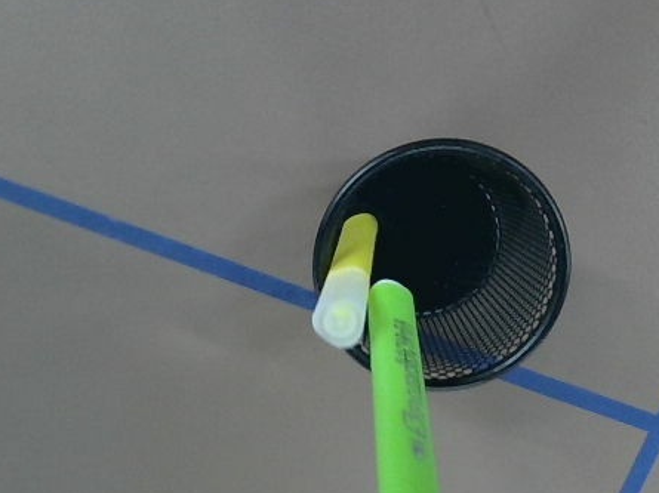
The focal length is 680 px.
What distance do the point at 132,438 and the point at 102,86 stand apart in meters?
0.18

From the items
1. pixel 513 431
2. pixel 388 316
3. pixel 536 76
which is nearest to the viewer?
pixel 388 316

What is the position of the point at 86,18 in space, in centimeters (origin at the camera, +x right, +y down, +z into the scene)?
(-11.5, -10.8, 33.6)

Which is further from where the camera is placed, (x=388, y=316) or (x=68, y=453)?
(x=68, y=453)

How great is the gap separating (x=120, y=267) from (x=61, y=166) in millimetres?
57

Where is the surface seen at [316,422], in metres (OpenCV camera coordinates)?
(-0.007, 0.094, 0.362)

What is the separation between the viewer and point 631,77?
326 mm

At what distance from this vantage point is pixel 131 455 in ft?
1.21

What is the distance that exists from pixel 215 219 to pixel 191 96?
60 mm

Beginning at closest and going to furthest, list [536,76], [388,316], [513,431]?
1. [388,316]
2. [536,76]
3. [513,431]

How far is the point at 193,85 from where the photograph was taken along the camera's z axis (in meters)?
0.34

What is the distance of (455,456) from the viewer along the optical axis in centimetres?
36.1

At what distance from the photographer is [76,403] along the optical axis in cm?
36.7

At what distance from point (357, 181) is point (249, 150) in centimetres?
9.6

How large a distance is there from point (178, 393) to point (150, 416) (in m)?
0.02

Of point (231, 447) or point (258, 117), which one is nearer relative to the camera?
point (258, 117)

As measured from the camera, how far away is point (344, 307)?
0.20 m

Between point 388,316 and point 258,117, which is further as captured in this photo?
point 258,117

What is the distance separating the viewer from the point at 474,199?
0.31m

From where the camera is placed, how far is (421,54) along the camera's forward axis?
331mm

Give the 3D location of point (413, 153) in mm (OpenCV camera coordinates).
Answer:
(32, -35, 259)

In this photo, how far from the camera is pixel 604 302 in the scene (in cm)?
34.3

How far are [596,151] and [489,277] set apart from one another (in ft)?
0.28
